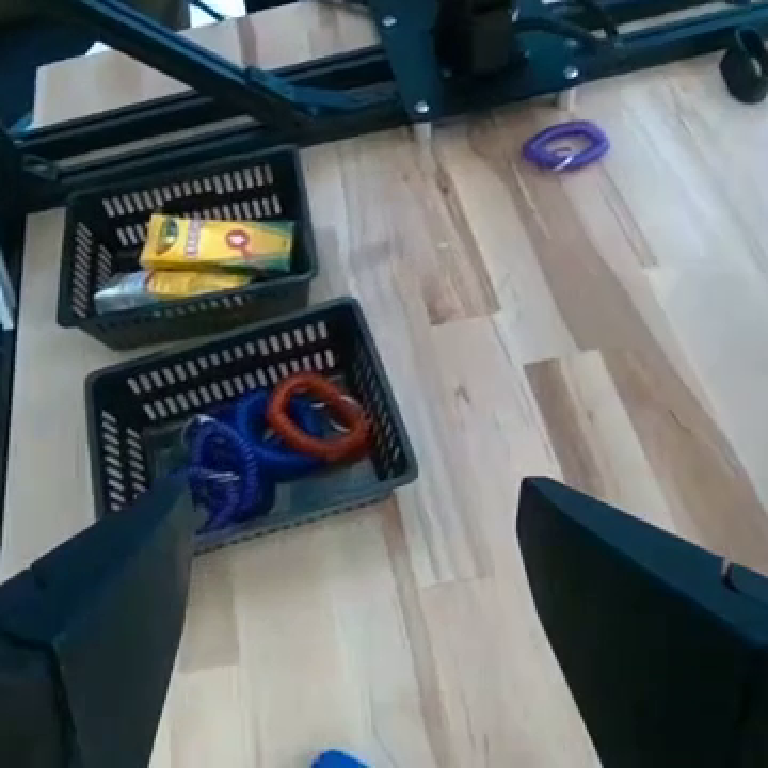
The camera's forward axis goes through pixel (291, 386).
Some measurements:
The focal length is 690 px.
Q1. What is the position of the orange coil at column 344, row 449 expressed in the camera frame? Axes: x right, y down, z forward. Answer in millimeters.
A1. (22, 35, 379)

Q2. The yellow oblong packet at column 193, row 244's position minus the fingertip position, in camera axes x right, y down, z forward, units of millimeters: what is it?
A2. (-82, -109, 336)

